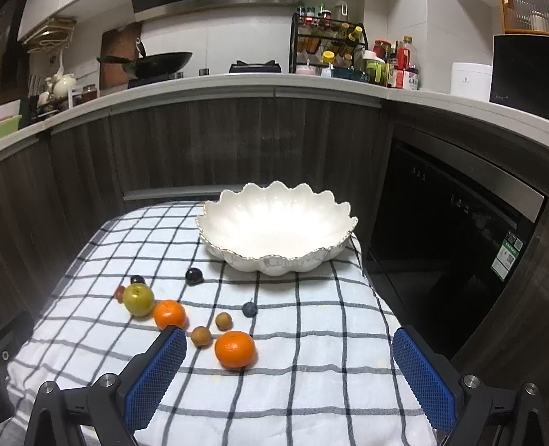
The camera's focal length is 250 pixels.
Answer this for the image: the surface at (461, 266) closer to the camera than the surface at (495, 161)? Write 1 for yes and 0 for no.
0
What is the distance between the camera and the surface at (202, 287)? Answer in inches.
About 14.8 in.
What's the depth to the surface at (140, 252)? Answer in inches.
About 17.7 in.
